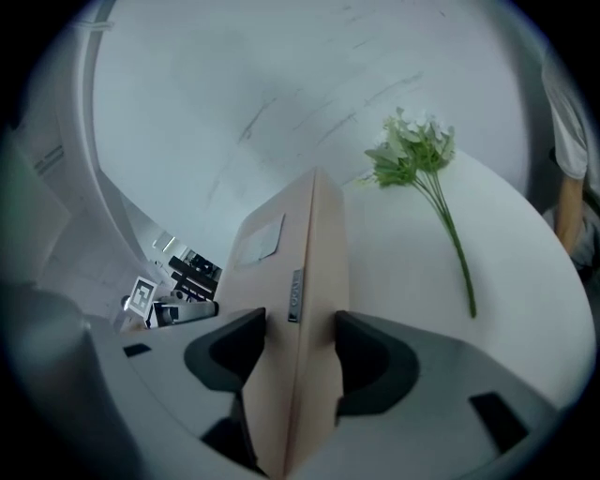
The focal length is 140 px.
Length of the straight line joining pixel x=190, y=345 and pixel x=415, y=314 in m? I get 0.181 meters.
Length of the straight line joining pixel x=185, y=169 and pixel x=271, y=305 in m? I get 0.618 meters.
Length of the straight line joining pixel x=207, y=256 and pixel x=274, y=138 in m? I get 0.947 meters.
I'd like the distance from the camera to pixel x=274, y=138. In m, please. About 0.319 meters from the camera.
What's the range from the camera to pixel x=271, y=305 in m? 0.104 meters, roughly.
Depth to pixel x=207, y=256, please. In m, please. 0.921 meters, roughly.
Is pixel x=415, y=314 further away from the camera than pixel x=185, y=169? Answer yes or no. no
